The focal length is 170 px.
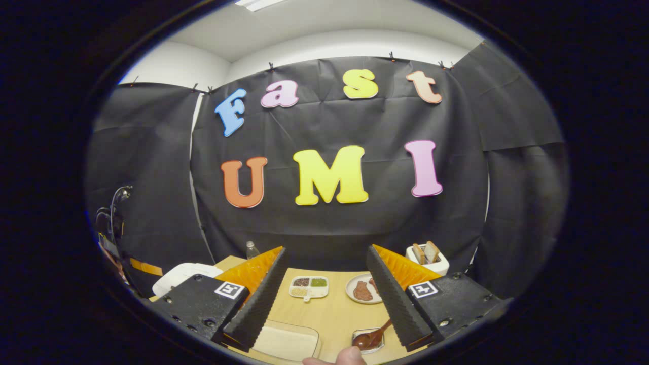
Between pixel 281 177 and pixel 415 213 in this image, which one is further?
pixel 281 177

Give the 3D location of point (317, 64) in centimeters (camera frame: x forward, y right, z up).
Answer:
(81.4, -5.5, 94.3)

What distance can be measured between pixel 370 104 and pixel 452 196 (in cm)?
72.4

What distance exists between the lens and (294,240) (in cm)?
82.2

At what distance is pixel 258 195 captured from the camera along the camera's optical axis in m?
0.859

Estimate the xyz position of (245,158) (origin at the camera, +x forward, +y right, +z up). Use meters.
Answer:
(0.855, -0.469, 0.181)

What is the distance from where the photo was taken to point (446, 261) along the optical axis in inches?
14.75

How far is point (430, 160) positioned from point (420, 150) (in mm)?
76

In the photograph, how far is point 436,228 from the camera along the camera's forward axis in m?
0.691

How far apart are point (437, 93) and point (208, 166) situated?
5.083 ft

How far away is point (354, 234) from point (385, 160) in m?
0.449

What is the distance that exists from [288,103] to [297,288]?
1083 mm

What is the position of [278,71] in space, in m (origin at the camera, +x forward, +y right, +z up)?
(0.834, -0.331, 0.916)

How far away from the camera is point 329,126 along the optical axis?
0.819 metres

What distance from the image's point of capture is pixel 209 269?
1.291 ft

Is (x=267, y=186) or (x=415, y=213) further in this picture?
(x=267, y=186)

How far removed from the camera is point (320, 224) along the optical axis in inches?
31.65

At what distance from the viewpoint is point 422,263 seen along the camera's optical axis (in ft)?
1.397

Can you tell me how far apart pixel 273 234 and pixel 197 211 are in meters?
0.577

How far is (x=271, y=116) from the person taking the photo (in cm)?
85.1
